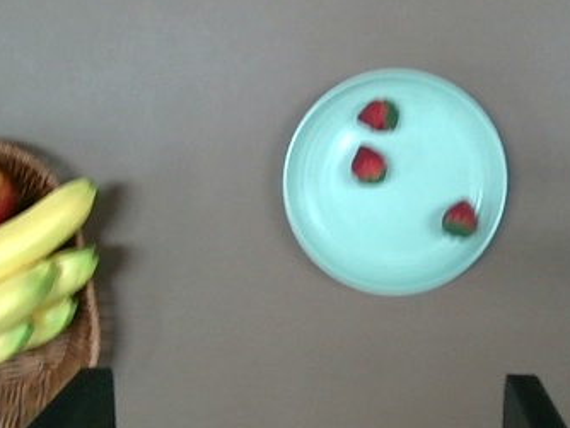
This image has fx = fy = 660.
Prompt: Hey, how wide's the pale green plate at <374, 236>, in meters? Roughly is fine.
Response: 0.20

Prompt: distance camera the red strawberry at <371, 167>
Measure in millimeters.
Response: 585

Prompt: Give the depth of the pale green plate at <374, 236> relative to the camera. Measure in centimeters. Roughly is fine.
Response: 61

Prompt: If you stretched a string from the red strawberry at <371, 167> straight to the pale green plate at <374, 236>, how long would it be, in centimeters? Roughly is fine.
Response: 7

